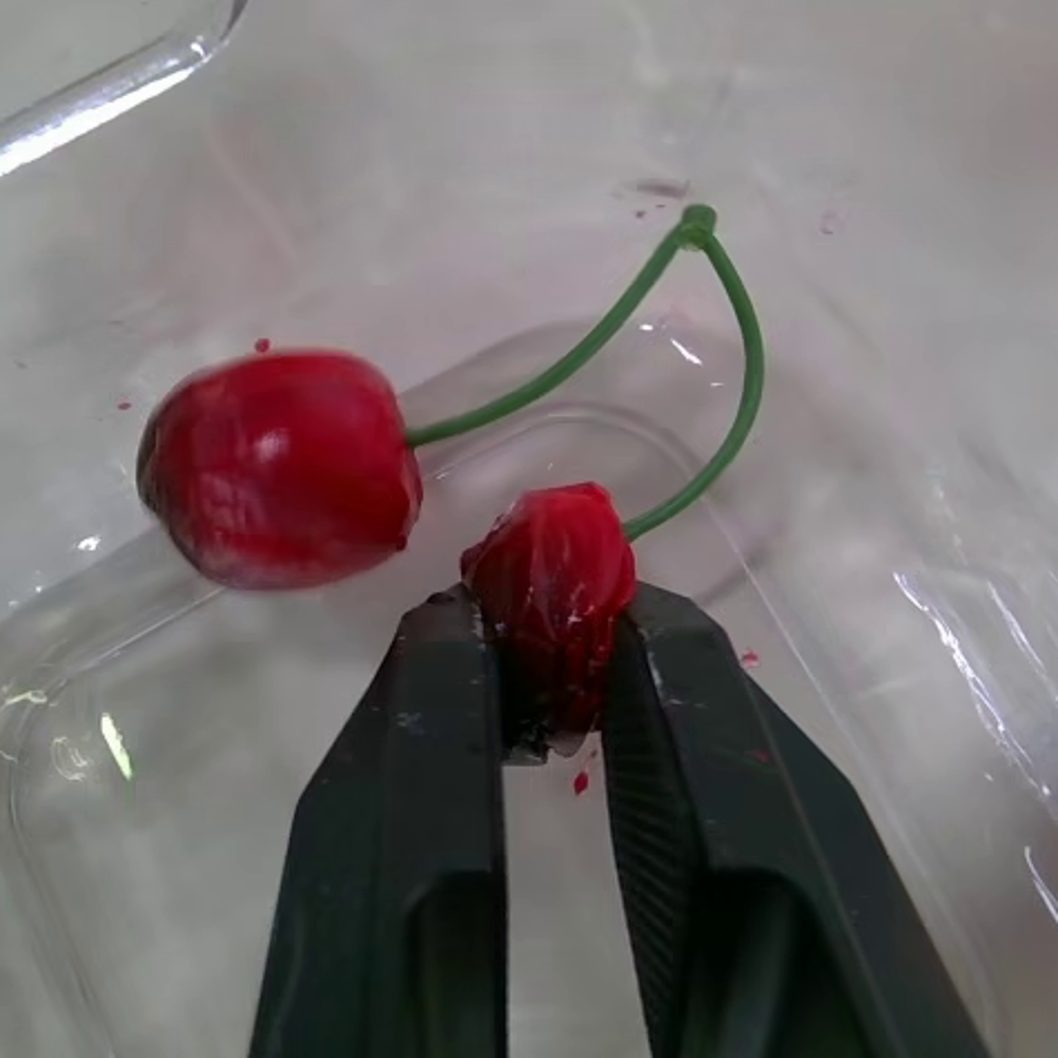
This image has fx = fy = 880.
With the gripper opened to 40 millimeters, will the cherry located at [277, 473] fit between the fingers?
yes
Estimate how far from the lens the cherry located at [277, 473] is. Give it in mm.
about 89 millimeters
